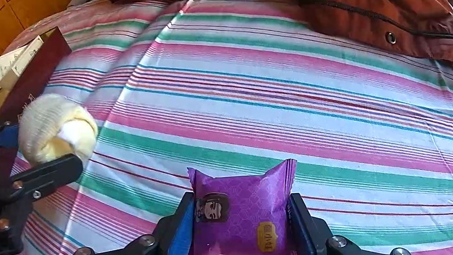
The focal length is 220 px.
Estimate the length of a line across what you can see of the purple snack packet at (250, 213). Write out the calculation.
Real size ~ 4.5 cm
Opposite edges: (192, 216), (286, 212)
Size in pixels = sqrt((286 - 192)**2 + (216 - 212)**2) = 94 px
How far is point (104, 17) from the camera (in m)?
0.289
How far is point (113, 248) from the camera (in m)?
0.123
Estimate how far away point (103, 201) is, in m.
0.140
